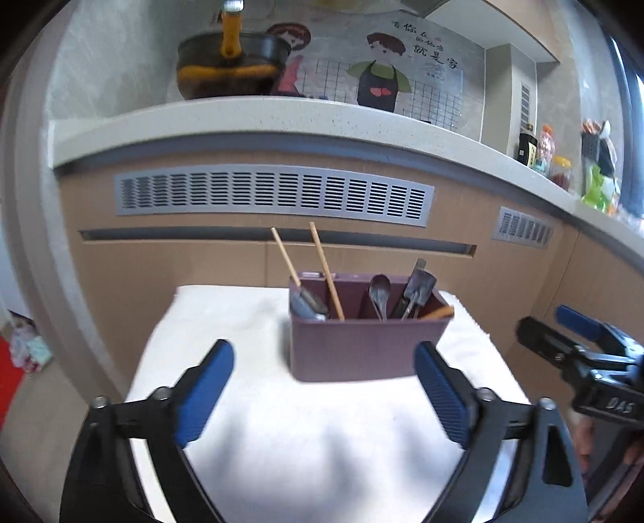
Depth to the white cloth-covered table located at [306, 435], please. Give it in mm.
The white cloth-covered table located at [306, 435] sits about 217mm away.
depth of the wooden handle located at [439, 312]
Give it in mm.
Roughly 270mm from the viewpoint.
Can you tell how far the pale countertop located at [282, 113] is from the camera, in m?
The depth is 0.296m.
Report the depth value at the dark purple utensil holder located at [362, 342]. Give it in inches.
Around 9.8in.
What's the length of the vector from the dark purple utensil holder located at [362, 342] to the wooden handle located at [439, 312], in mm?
Roughly 102mm.
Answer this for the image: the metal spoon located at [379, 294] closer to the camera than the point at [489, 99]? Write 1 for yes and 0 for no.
1
